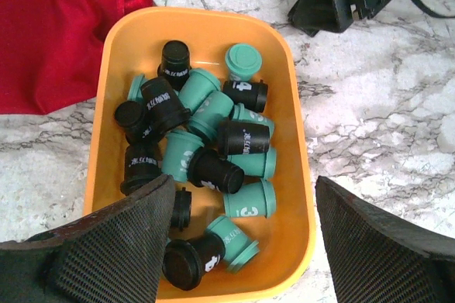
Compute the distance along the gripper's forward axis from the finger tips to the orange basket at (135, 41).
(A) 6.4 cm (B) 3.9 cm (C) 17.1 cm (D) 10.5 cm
C
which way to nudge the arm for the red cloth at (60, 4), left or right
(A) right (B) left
B
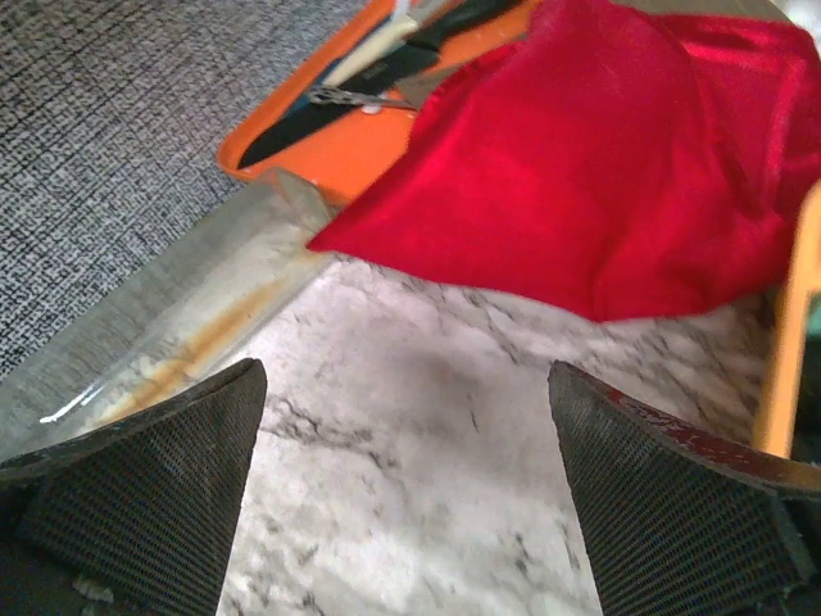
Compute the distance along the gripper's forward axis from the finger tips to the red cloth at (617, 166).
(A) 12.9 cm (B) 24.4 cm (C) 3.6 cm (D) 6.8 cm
A
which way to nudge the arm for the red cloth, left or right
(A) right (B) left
A
